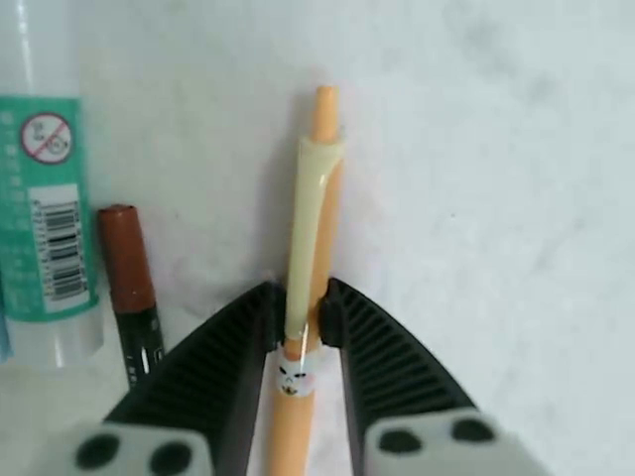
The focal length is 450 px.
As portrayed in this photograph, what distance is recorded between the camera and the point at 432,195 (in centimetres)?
12.7

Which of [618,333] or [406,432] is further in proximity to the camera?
[618,333]

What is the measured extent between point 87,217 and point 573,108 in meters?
0.131

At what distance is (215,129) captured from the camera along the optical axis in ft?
0.390

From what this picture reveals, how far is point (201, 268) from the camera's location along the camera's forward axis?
134 mm

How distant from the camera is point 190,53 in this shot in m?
0.113

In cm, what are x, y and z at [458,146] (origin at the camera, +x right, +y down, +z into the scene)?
(3.6, -2.5, 12.3)

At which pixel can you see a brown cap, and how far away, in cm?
[128, 282], 11.9 cm

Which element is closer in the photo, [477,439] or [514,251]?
[477,439]

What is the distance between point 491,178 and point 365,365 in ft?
0.212

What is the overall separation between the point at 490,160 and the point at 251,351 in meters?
0.082

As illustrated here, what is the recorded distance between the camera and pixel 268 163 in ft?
0.406

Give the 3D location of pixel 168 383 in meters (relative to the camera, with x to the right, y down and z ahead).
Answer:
(-0.033, 0.030, 0.093)

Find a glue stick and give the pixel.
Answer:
(46, 199)

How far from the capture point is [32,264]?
9.6 cm

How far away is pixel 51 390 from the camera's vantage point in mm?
143

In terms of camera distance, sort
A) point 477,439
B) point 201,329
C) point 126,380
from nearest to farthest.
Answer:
1. point 477,439
2. point 201,329
3. point 126,380

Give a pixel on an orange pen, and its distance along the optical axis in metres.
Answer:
[309,199], 0.120 metres

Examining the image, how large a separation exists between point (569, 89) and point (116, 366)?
156 mm

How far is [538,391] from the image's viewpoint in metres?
0.155
